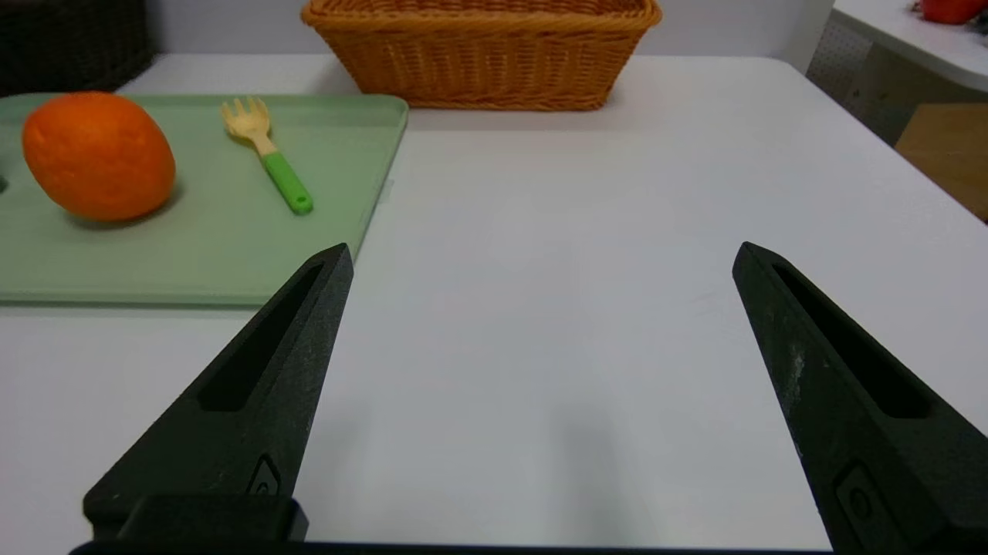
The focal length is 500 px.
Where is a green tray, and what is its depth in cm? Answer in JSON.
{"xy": [218, 249], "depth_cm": 30.0}
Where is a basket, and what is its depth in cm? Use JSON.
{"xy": [482, 55], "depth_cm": 41.0}
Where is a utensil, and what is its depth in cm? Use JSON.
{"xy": [248, 124], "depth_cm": 41.2}
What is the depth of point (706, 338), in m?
0.251
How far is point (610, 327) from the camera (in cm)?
25.6
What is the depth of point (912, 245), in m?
0.308
